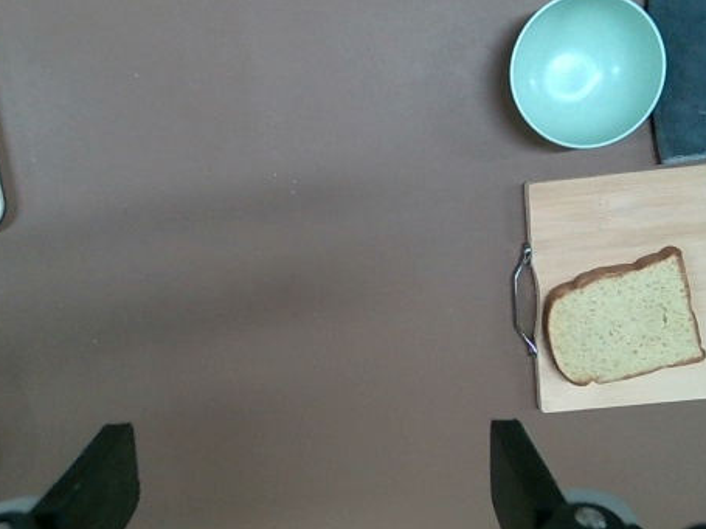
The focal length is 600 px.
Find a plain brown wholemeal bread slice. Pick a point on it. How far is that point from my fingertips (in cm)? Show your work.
Where the fingertips would meet: at (314, 430), depth ≈ 16.4 cm
Plain brown wholemeal bread slice: at (621, 321), depth ≈ 58.9 cm
Ahead = object depth − fingertip depth = 58.9 − 16.4 = 42.5 cm
Right of the fingertips ≈ 27.4 cm
Down from the fingertips ≈ 4.9 cm
Distance = √(ahead² + right² + down²) = √(42.5² + 27.4² + 4.9²) = 50.8 cm
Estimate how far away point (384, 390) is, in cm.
61.9
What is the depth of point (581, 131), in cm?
54.4
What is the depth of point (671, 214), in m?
0.57
